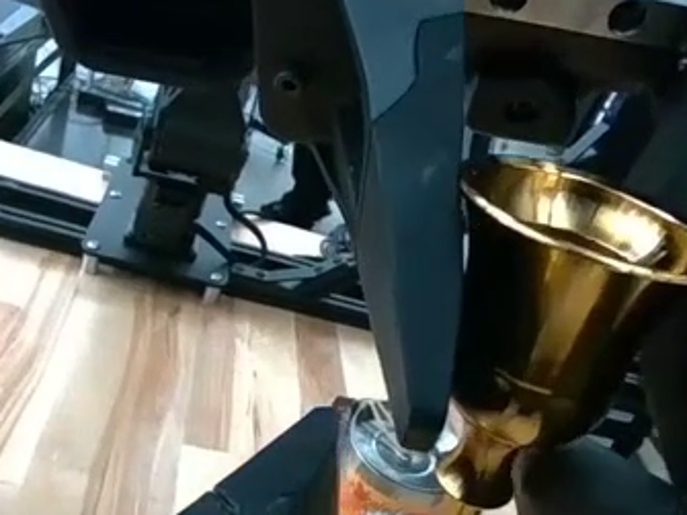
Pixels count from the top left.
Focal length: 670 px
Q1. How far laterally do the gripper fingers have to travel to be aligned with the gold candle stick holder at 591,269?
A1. 1.4 centimeters to the right

